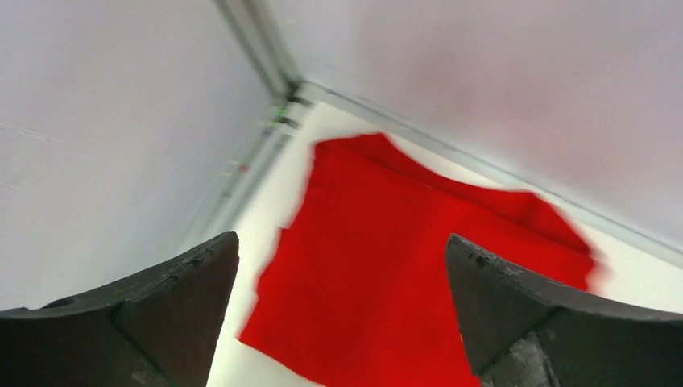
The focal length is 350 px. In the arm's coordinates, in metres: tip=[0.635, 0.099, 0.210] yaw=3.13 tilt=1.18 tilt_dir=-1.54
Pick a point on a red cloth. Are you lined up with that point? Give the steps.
Red cloth: at (354, 322)
Where the gripper would land if lowered straight down: (362, 276)
Gap right in the image ≈ -0.008 m
Gap up in the image ≈ -0.041 m
Image right, in the arm's axes = (cos(yaw), sin(yaw)) = (cos(3.13), sin(3.13)) = (-1.000, 0.012)
Image up, in the arm's axes = (-sin(yaw), cos(yaw)) = (-0.012, -1.000)
Move = gap right · image right + gap up · image up = -0.008 · (-1.000, 0.012) + (-0.041) · (-0.012, -1.000) = (0.008, 0.041) m
Target = tip + move = (0.635, 0.099) + (0.008, 0.041) = (0.643, 0.140) m
Length of the move = √(0.008² + 0.041²) = 0.042 m
Lined up (within 0.02 m)? 0.042 ≥ 0.02, so no
